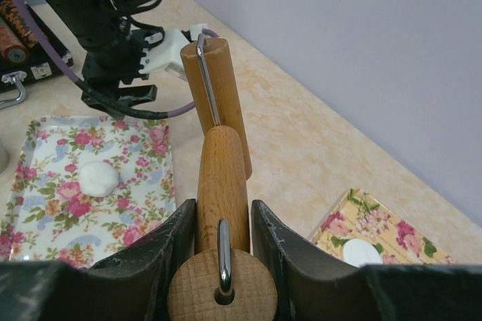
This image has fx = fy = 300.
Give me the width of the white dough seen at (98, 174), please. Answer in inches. 2.1
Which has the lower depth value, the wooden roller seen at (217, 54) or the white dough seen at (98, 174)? wooden roller
